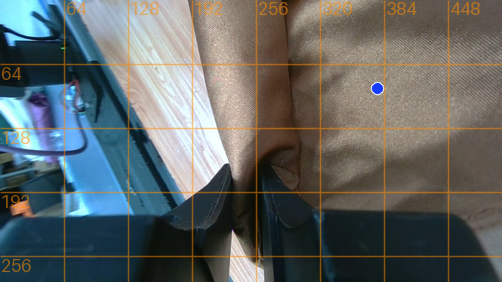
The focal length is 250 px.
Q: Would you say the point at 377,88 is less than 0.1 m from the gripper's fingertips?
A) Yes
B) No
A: A) Yes
